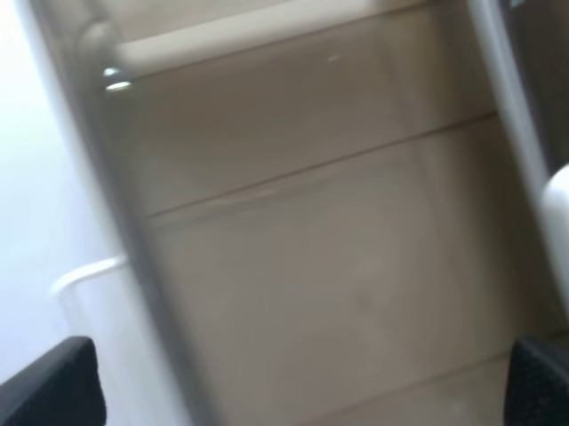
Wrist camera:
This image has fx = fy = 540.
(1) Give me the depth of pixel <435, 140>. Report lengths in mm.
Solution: roughly 294 mm
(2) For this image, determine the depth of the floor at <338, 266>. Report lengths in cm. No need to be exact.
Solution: roughly 29 cm
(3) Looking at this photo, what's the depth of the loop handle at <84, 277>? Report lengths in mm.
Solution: roughly 271 mm
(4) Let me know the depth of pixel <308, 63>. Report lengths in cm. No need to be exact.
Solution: roughly 28 cm
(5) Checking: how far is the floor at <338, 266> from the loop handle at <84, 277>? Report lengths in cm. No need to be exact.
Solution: roughly 13 cm
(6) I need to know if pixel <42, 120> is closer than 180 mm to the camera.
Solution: no
